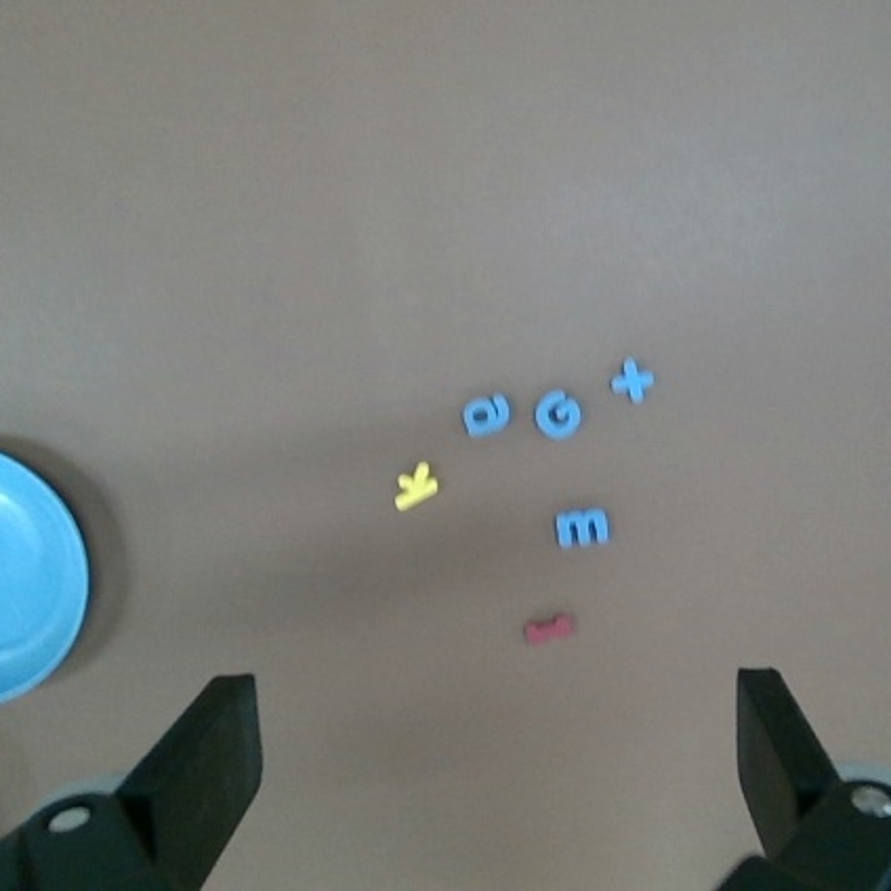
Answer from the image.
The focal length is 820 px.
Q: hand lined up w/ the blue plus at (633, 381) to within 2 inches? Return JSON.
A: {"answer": false}
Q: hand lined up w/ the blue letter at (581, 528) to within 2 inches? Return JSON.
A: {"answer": false}
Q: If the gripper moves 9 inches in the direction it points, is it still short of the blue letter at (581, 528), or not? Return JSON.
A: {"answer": true}
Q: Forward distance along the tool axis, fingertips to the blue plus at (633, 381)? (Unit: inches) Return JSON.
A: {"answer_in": 16.9}
